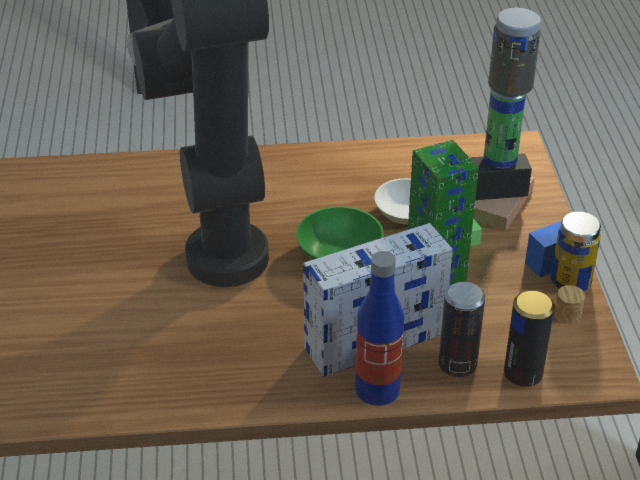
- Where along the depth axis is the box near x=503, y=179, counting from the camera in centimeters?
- ~185cm
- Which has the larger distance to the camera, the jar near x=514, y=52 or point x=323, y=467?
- point x=323, y=467
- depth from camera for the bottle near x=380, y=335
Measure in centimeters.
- ~149cm
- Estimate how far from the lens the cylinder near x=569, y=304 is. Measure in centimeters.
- ~167cm
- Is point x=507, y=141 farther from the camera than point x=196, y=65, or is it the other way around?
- point x=507, y=141
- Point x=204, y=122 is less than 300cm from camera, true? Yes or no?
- yes
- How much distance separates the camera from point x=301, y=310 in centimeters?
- ~172cm
